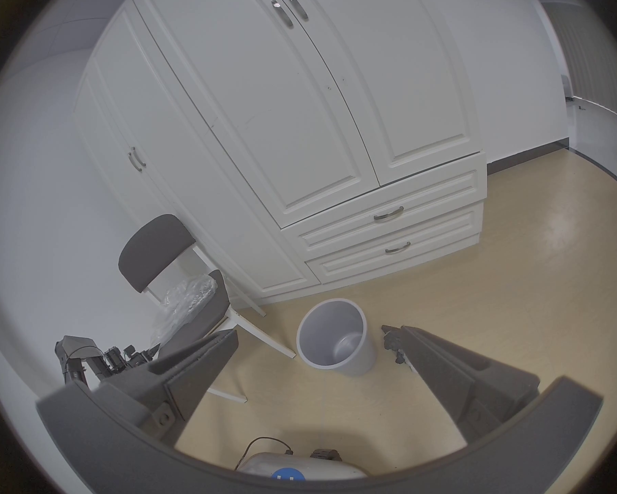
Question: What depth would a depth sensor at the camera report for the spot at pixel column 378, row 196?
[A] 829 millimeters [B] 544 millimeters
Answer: [B]

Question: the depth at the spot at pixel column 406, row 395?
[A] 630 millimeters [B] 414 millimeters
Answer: [B]

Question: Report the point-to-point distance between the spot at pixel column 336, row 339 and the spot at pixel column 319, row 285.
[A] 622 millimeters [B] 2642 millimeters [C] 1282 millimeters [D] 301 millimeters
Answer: [D]

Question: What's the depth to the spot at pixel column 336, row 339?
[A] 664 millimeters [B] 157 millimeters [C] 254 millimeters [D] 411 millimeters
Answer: [A]

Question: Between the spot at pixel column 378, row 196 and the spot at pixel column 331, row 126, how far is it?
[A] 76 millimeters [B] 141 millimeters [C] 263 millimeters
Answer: [C]

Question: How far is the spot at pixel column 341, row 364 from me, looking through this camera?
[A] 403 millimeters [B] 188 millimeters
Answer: [A]

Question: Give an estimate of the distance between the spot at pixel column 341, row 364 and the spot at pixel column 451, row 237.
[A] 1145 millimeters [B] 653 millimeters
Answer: [B]

